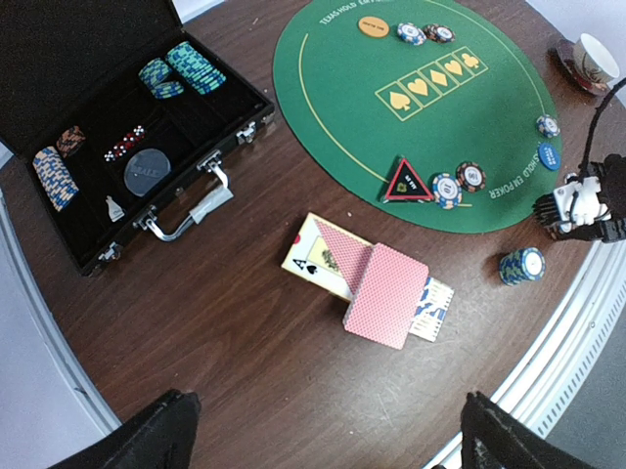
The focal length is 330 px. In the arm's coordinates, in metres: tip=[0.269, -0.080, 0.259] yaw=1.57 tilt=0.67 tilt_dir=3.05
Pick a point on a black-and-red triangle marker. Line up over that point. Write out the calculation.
Black-and-red triangle marker: pixel (407, 186)
Going straight down, the gripper lands at: (305, 350)
Offset right in the image ≈ 0.115 m
Offset up in the image ≈ 0.185 m
Image right, in the arm's axes = (cos(yaw), sin(yaw)) = (cos(1.57), sin(1.57)) = (0.001, 1.000)
Image up, in the arm's axes = (-sin(yaw), cos(yaw)) = (-1.000, 0.001)
Move = offset right × image right + offset up × image up = 0.115 × (0.001, 1.000) + 0.185 × (-1.000, 0.001) = (-0.185, 0.115) m
Target = tip + move = (0.269, -0.080) + (-0.185, 0.115) = (0.084, 0.035) m
Distance to move = √((-0.185)² + 0.115²) = 0.218 m
Lined up already (within 0.02 m)? 0.218 ≥ 0.02, so no
